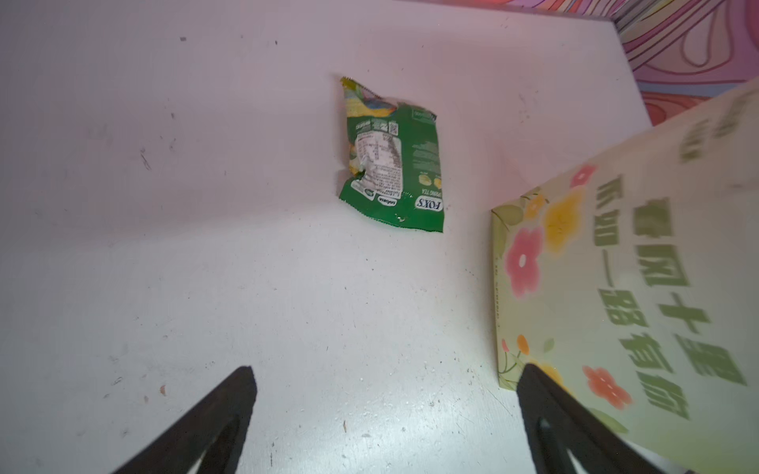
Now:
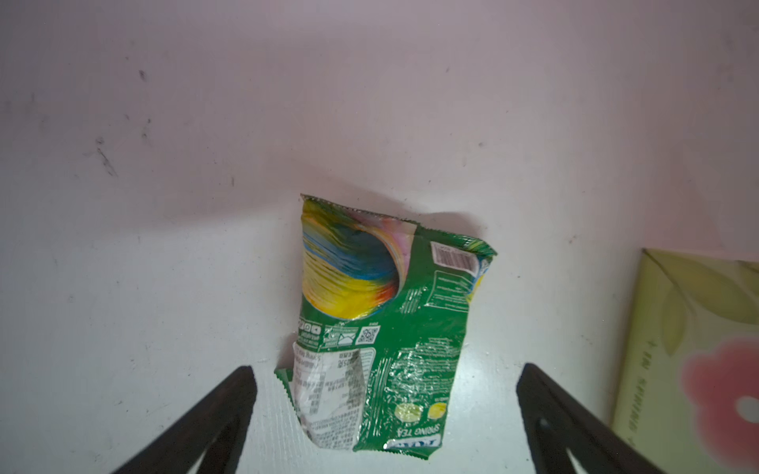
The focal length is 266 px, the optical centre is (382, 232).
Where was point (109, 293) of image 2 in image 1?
[138, 241]
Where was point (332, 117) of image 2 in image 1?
[286, 137]
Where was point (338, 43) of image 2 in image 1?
[289, 100]
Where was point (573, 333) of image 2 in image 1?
[455, 264]
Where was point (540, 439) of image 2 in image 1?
on the gripper
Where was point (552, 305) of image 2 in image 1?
[437, 246]
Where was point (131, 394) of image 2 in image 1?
[146, 310]
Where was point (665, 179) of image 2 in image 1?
[495, 169]
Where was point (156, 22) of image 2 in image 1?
[182, 90]
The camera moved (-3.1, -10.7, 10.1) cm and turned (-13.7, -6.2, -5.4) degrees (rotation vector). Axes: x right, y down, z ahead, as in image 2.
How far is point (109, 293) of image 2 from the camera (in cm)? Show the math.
Same point in image 1: (138, 241)
Lens distortion: small
With the camera's turn undone = (138, 241) rotated by (13.7, 6.2, 5.4) degrees = (183, 158)
Shift in y = 158 − 293 = -135 px
Pixels from centre = 158 − 232 = -74 px
Depth = (focal length × move down − pixels from centre × move ahead) / shift = (266 × (-10.7) − (-74) × 10.1) / (-135) = (-2846.2 − (-747.4)) / (-135) = -2098.8 / (-135) = 15.5 cm
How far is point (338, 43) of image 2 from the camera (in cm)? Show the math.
Same point in image 1: (289, 100)
Lens distortion: small, but non-square pixels can throw off triangulation
Estimated depth ≈ 17.6 cm
